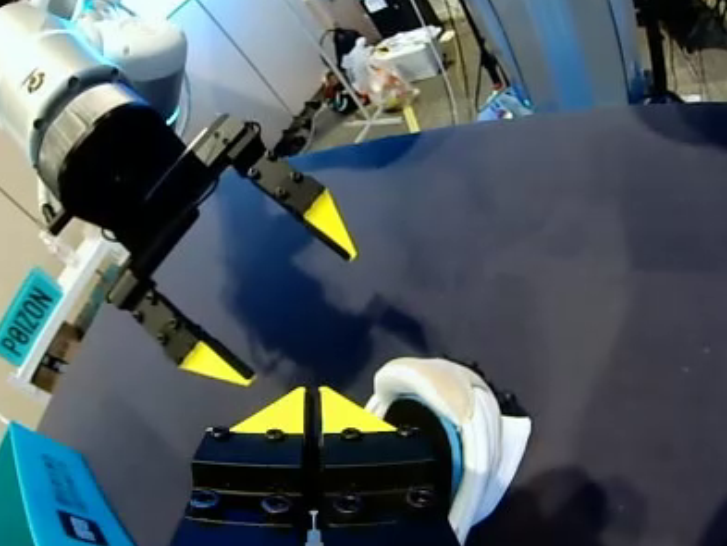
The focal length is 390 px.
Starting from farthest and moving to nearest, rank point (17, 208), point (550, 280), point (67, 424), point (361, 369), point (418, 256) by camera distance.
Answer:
point (17, 208)
point (67, 424)
point (418, 256)
point (361, 369)
point (550, 280)

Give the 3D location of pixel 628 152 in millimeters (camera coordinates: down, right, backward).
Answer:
(-111, 270, -313)

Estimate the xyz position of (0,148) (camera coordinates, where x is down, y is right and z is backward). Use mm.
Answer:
(-586, -1790, -1242)

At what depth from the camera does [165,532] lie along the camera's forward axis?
1.062ft

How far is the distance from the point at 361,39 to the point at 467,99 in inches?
36.68

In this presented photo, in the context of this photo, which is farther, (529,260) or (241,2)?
(241,2)

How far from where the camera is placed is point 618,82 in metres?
0.590

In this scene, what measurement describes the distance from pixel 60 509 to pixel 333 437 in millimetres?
454

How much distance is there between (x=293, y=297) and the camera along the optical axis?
45.2cm

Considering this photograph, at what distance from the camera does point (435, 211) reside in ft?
1.351

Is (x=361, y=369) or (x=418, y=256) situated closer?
(x=361, y=369)

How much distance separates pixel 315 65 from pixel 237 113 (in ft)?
2.711

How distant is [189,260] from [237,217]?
4.69 inches

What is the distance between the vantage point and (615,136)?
0.332m

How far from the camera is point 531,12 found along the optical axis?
52.0cm

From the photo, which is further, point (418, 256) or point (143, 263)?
point (418, 256)

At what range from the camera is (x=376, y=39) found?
251.5 cm

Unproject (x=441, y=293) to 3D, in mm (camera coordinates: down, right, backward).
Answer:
(19, 71, -352)

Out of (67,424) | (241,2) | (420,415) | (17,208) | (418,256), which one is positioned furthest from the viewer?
(241,2)

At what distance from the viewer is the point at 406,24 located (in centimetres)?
216.9

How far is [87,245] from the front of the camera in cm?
143.8

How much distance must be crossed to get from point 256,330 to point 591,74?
2.348 feet

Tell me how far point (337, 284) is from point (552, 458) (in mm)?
282
